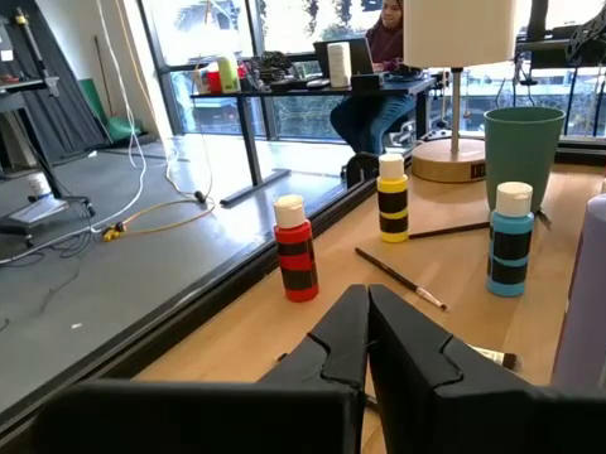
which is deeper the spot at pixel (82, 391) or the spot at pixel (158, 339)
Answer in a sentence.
The spot at pixel (158, 339) is further away.
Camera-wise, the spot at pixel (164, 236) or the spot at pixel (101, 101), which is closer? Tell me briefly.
The spot at pixel (164, 236), by the look of it.
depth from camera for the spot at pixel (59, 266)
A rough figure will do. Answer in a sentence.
It's 2448 millimeters away.
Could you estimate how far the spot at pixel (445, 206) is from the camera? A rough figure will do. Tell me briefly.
Depth: 544 millimeters.
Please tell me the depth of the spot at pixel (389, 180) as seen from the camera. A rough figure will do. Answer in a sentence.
It's roughly 443 millimeters from the lens.
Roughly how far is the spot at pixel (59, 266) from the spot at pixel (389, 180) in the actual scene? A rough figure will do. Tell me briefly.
~2525 millimeters
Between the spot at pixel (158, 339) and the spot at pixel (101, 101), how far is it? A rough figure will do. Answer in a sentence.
The distance is about 5491 millimeters.
